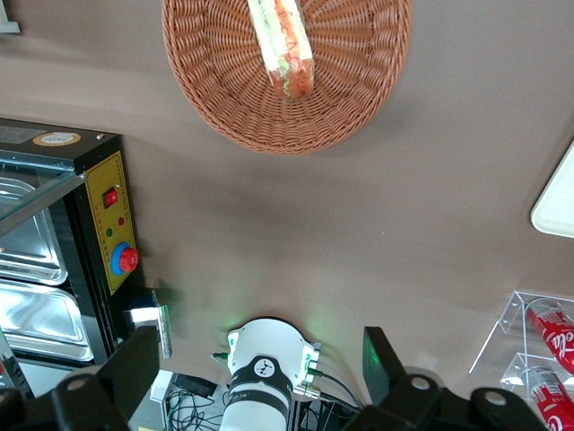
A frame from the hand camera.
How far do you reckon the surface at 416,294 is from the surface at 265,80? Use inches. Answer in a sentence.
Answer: A straight line from the surface at 416,294 to the surface at 265,80 would be 18.0in long.
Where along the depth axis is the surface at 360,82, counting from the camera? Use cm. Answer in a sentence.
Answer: From where the picture was taken, the surface at 360,82 is about 45.9cm away.
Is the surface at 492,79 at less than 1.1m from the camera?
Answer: yes
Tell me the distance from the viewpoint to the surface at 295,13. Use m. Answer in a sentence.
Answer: The surface at 295,13 lies at roughly 0.366m from the camera.
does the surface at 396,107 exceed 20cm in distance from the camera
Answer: yes
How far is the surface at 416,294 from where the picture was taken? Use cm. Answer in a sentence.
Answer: From the lens, the surface at 416,294 is about 64.5cm away.
